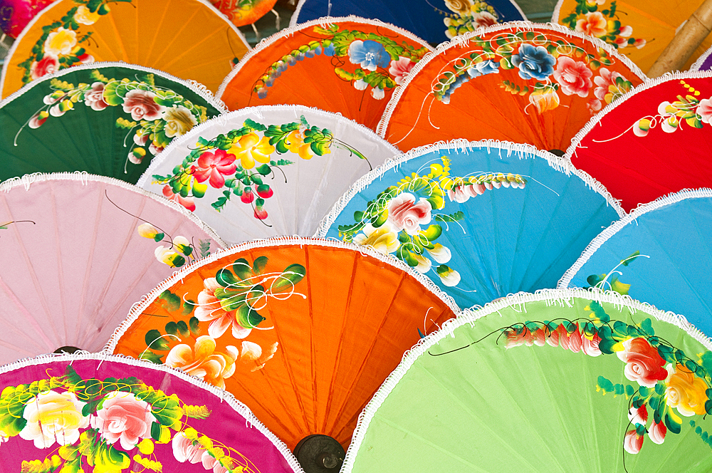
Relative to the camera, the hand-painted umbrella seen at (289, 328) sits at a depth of 173.2 centimetres.
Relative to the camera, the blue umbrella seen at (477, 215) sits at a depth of 191.3 centimetres.
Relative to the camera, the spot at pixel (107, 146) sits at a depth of 216.4 centimetres.
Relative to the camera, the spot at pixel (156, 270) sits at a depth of 187.2 centimetres.
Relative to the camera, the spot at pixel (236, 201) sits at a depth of 206.0 centimetres.
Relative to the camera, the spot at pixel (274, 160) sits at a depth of 208.3 centimetres.
